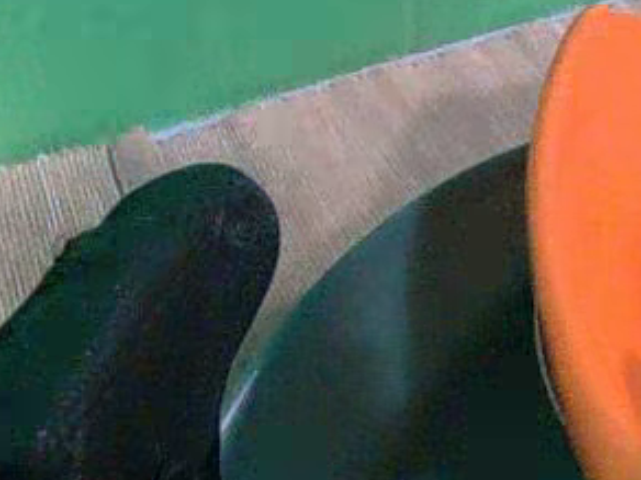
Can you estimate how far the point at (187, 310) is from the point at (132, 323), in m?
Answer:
0.008 m
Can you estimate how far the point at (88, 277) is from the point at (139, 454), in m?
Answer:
0.015 m
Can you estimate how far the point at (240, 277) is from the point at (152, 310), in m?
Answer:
0.017 m
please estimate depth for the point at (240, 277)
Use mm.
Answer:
92 mm
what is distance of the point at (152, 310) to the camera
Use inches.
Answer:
3.0 in
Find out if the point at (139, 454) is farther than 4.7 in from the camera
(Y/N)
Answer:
N
